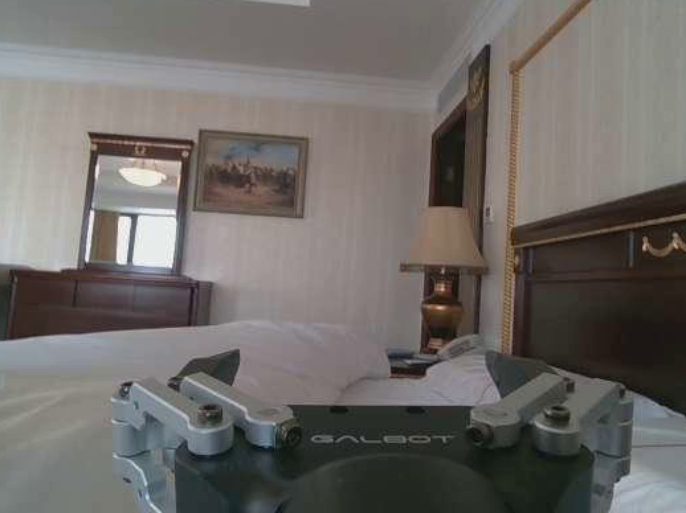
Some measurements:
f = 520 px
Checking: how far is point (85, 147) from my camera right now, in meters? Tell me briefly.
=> The depth of point (85, 147) is 3.600 meters.
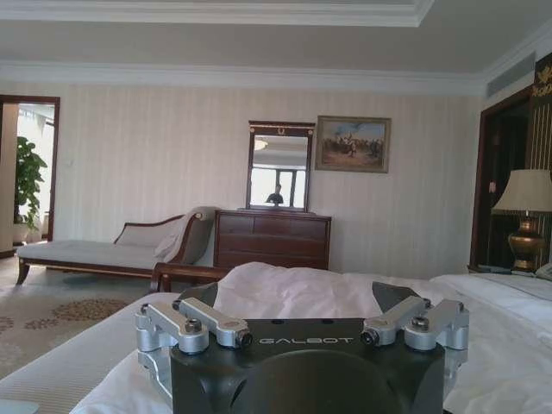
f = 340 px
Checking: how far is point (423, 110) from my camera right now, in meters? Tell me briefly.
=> The depth of point (423, 110) is 3.605 meters.
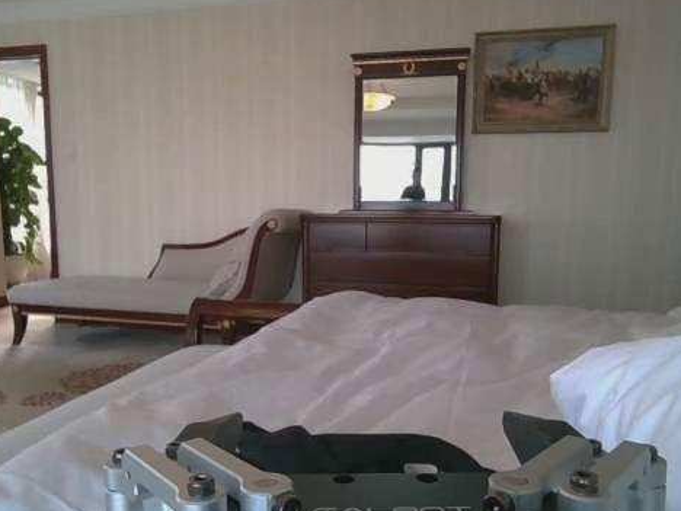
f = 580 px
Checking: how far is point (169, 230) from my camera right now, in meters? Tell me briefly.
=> The depth of point (169, 230) is 4.033 meters.
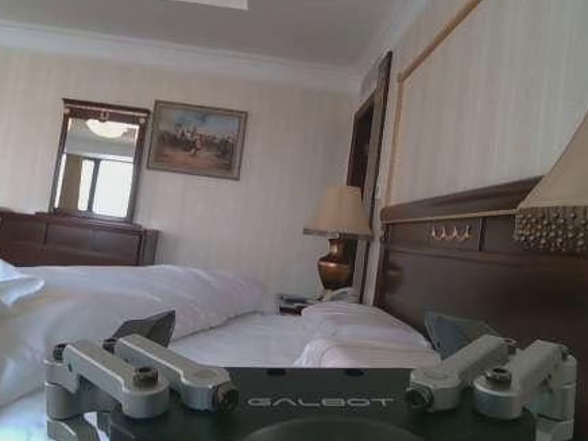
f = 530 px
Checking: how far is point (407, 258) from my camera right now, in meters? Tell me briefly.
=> The depth of point (407, 258) is 2.325 meters.
